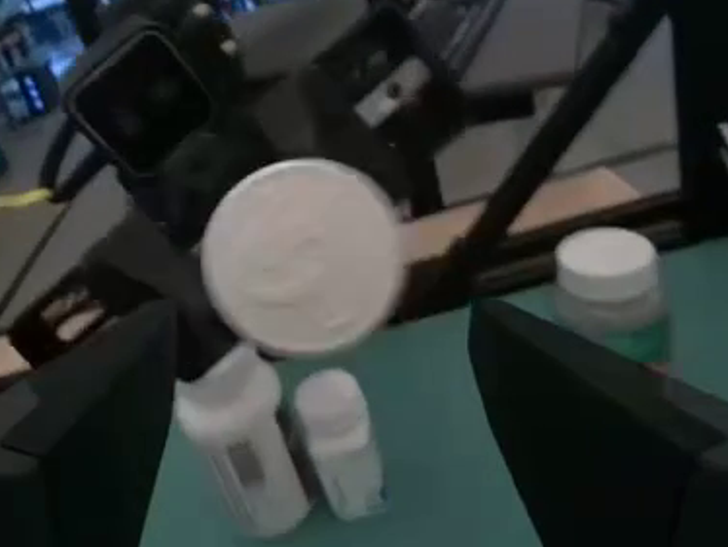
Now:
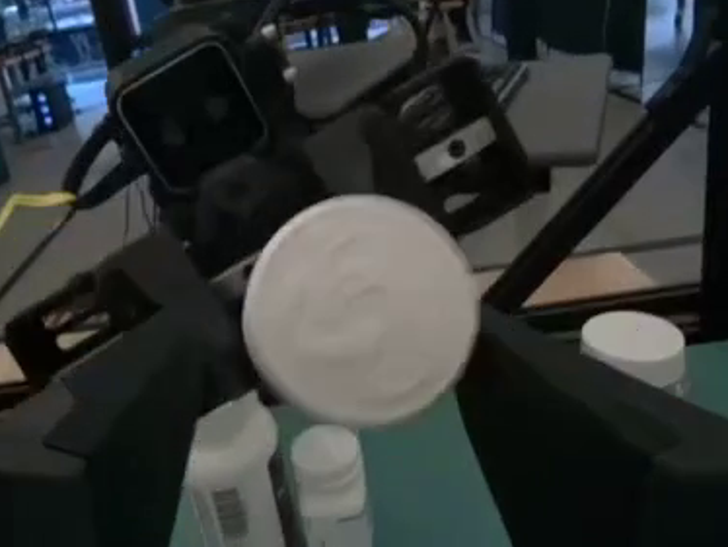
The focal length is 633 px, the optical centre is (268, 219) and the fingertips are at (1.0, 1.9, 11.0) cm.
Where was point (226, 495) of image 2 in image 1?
[239, 448]
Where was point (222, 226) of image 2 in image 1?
[190, 202]
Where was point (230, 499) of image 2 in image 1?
[243, 451]
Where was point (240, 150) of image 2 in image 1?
[193, 127]
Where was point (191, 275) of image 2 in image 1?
[169, 251]
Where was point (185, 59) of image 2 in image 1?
[129, 50]
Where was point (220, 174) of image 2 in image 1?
[179, 153]
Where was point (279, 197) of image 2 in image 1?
[236, 165]
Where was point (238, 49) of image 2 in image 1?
[175, 34]
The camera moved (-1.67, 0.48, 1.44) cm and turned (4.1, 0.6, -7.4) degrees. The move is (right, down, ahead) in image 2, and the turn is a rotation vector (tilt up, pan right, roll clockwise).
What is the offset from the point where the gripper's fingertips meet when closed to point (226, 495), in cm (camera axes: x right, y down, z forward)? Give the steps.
In image 1: (239, 448)
Lens distortion: small
Without the rotation = (239, 448) rotated by (-4.1, -0.6, 7.4) degrees = (198, 494)
Disparity in x = 198 - 226 = -28 px
Pixels from centre = 198 - 268 = -70 px
Depth = (focal length · move right - pixels from centre · move ahead) / disparity = (633 · (-1.67) - (-70) · 1.44) / (-28) = (-1057.11 - (-100.8)) / (-28) = -956.31 / (-28) = 34.2 cm
Right of the camera = (x - centre x) · depth / focal length = (226 - 268) · 34.2 / 633 = -2.3 cm
Down from the camera = (y - centre y) · depth / focal length = (495 - 219) · 34.2 / 633 = 14.9 cm
From the fingertips = (right, down, depth) - fingertips = (-2.3, 14.9, 34.2) - (1.0, 1.9, 11.0) = (-3.3, 13.0, 23.2) cm
Would the fingertips close on that exact spot? no
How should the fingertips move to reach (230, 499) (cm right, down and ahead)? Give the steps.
In image 1: (243, 451)
Lens distortion: small
Without the rotation = (243, 451) rotated by (-4.1, -0.6, 7.4) degrees = (202, 498)
Disparity in x = 202 - 230 = -28 px
Pixels from centre = 202 - 268 = -66 px
Depth = (focal length · move right - pixels from centre · move ahead) / disparity = (633 · (-1.67) - (-66) · 1.44) / (-28) = (-1057.11 - (-95.04)) / (-28) = -962.07 / (-28) = 34.4 cm
Right of the camera = (x - centre x) · depth / focal length = (230 - 268) · 34.4 / 633 = -2.1 cm
Down from the camera = (y - centre y) · depth / focal length = (499 - 219) · 34.4 / 633 = 15.2 cm
From the fingertips = (right, down, depth) - fingertips = (-2.1, 15.2, 34.4) - (1.0, 1.9, 11.0) = (-3.1, 13.3, 23.4) cm
Would the fingertips close on that exact spot? no
